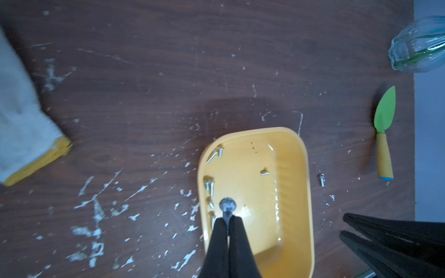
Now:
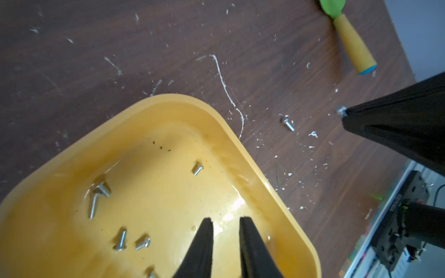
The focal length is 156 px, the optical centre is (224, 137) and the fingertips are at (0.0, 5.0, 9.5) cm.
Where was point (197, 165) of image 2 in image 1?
[265, 170]
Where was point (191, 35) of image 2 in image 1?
[296, 96]
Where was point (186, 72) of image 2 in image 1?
[284, 115]
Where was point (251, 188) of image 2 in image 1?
[289, 204]
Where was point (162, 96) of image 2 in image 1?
[286, 128]
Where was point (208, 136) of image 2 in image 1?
[281, 158]
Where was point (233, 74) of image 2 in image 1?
[306, 131]
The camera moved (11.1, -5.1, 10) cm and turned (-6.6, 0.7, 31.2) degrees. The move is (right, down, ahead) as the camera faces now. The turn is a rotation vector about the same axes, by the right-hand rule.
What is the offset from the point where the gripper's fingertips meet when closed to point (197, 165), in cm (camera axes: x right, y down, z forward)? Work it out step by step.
Same point in image 1: (265, 170)
Lens distortion: small
With the camera's turn undone = (265, 170) rotated by (6.6, -0.7, -31.2) degrees = (269, 127)
Disparity in x = 269 - 197 = 72 px
Pixels from centre = 269 - 224 = 45 px
Depth = (focal length × move right - pixels from centre × move ahead) / disparity = (156 × 11.1 - 45 × 10) / 72 = (1731.6 - 450) / 72 = 1281.6 / 72 = 17.8 cm
Right of the camera ≈ -3.0 cm
Down from the camera ≈ 3.0 cm
From the fingertips = (right, down, depth) - fingertips = (-3.0, 3.0, 17.8) - (0.0, 5.0, 9.5) = (-3.0, -2.0, 8.3) cm
Would closing now pinch that exact spot? no
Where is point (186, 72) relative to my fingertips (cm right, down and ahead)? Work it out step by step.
Same point in image 1: (284, 115)
Lens distortion: small
With the camera's turn undone = (284, 115) rotated by (6.6, -0.7, -31.2) degrees = (258, 69)
Disparity in x = 258 - 186 = 72 px
Pixels from centre = 258 - 224 = 34 px
Depth = (focal length × move right - pixels from centre × move ahead) / disparity = (156 × 11.1 - 34 × 10) / 72 = (1731.6 - 340) / 72 = 1391.6 / 72 = 19.3 cm
Right of the camera ≈ -4.6 cm
Down from the camera ≈ -7.5 cm
From the fingertips = (right, down, depth) - fingertips = (-4.6, -7.5, 19.3) - (0.0, 5.0, 9.5) = (-4.6, -12.5, 9.8) cm
Would closing now pinch that exact spot? no
